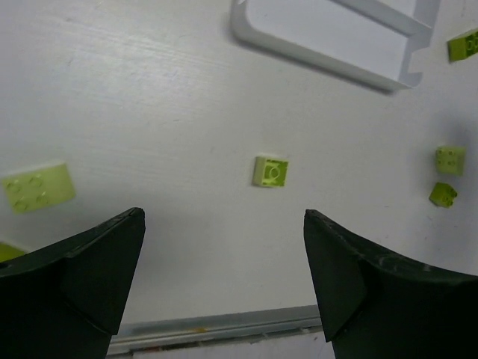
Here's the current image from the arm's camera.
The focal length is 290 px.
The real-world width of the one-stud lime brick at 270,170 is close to 3.8 cm.
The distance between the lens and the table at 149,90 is 28.5 cm.
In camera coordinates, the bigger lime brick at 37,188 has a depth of 24.6 cm.
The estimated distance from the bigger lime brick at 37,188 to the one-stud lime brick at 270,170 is 22.6 cm.
